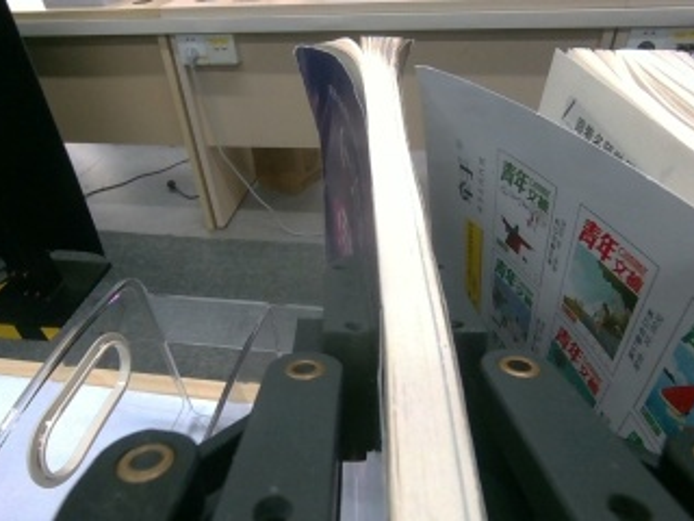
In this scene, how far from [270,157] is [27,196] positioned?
2.787 ft

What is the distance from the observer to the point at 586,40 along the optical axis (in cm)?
118.8

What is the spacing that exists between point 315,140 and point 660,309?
4.753ft

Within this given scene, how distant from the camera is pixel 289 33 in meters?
1.276

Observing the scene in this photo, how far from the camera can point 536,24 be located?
3.820 feet

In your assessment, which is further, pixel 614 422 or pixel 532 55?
pixel 532 55

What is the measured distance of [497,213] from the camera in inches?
5.84

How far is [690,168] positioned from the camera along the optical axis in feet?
0.322

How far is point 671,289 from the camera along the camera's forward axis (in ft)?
0.294

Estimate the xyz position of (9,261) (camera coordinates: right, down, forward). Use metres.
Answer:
(-0.994, 0.004, 1.365)

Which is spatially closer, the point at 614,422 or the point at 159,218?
the point at 614,422

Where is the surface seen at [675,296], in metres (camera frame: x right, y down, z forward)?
(0.062, 0.007, 0.089)

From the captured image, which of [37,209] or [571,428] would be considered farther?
[37,209]

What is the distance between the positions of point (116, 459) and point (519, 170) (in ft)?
0.381

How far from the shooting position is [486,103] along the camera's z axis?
0.433ft

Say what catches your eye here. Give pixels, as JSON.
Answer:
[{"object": "upright purple-covered magazine", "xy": [391, 218]}]

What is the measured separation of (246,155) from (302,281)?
0.618 m

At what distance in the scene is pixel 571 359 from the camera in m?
0.129
